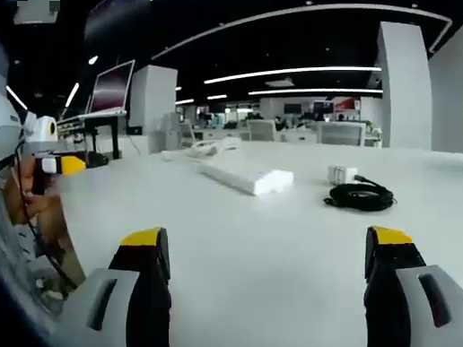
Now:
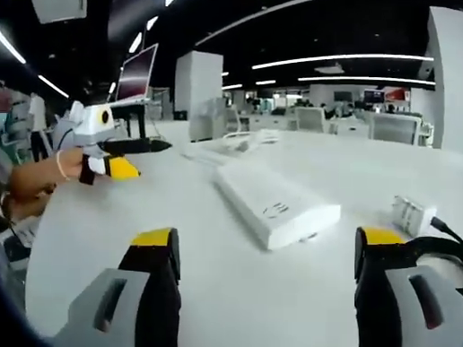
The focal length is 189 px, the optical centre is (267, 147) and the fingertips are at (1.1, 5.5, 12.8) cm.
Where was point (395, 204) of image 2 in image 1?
[328, 171]
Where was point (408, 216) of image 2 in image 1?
[337, 175]
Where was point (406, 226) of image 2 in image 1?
[338, 182]
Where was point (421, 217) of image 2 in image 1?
[344, 174]
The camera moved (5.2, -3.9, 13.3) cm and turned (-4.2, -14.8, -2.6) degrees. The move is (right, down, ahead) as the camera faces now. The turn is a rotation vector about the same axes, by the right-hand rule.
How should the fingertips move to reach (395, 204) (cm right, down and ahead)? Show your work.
Match in image 1: (328, 171)
Lens distortion: too large to triangulate
Estimated depth ≈ 18.2 cm
Right of the camera ≈ 15.4 cm
Down from the camera ≈ 6.9 cm
From the fingertips = (right, down, depth) - fingertips = (15.4, 6.9, 18.2) - (1.1, 5.5, 12.8) = (14.3, 1.4, 5.4) cm
Would the fingertips close on that exact spot? no
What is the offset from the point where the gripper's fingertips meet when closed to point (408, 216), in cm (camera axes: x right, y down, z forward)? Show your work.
Match in image 1: (337, 175)
Lens distortion: too large to triangulate
Estimated depth ≈ 15.3 cm
Right of the camera ≈ 15.4 cm
Down from the camera ≈ 7.5 cm
From the fingertips = (right, down, depth) - fingertips = (15.4, 7.5, 15.3) - (1.1, 5.5, 12.8) = (14.3, 2.0, 2.5) cm
Would the fingertips close on that exact spot? no
